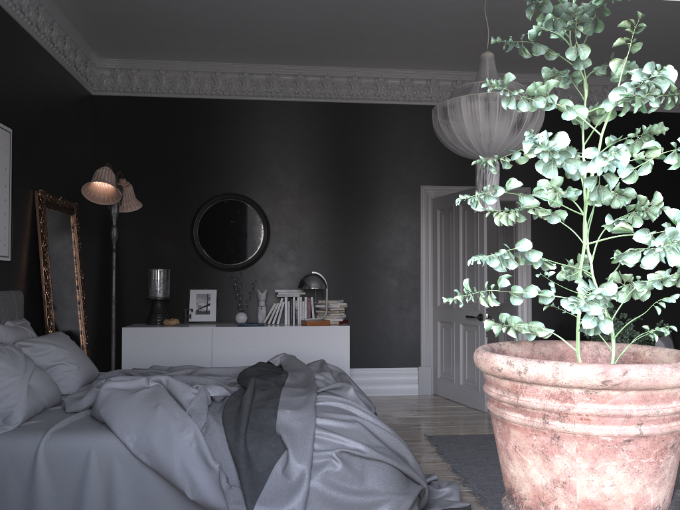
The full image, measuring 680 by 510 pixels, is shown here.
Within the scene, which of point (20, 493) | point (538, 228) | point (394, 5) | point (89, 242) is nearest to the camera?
point (20, 493)

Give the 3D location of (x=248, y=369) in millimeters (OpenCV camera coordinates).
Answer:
(-648, 729, 4177)

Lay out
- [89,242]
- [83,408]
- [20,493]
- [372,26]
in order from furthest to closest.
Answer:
[89,242] > [372,26] > [83,408] > [20,493]

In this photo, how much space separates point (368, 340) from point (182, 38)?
3.95 metres

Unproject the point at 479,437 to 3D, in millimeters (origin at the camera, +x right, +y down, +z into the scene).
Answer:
(1218, 1492, 5130)

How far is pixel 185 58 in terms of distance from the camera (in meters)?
6.70

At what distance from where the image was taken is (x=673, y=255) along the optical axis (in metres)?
0.85

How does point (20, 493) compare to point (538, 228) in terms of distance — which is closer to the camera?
point (20, 493)

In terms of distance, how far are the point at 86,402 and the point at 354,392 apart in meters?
1.66

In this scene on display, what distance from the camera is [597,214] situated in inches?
291

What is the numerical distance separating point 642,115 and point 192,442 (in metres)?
7.00

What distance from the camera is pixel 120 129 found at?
6.84m

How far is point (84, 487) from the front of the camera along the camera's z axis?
3010 mm

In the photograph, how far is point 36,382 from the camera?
135 inches

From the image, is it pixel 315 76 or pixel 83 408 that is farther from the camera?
pixel 315 76

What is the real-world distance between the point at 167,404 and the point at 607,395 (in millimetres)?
2769

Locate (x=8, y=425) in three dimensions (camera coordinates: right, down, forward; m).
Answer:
(-1.75, 0.84, 3.11)

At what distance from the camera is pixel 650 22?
5.78 meters

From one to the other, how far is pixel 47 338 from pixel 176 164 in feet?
10.8

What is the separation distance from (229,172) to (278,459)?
4.60 meters

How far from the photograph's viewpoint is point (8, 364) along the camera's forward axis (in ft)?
10.8

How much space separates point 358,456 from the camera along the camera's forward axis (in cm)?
305

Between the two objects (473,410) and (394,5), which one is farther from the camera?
(473,410)
